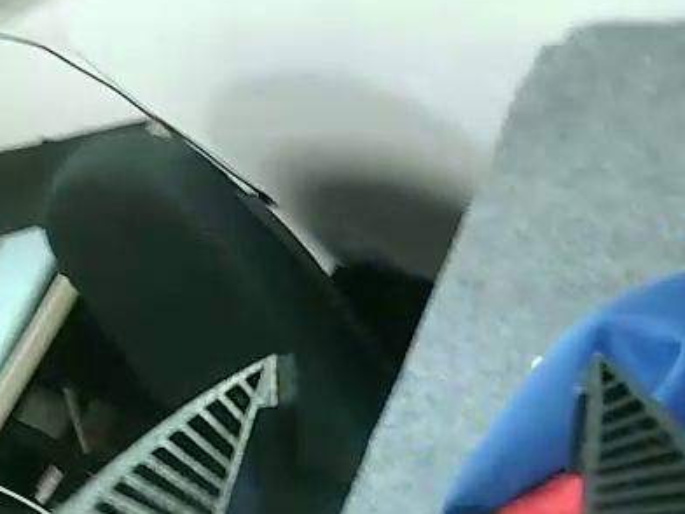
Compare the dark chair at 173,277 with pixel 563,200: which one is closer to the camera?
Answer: Pixel 563,200
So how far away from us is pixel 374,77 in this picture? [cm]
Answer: Approximately 70.8 centimeters
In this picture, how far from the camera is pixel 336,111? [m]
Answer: Approximately 0.781 meters
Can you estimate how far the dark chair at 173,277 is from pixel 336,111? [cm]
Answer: Approximately 22.7 centimeters
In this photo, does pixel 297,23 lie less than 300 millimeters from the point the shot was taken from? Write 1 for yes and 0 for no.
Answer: 0
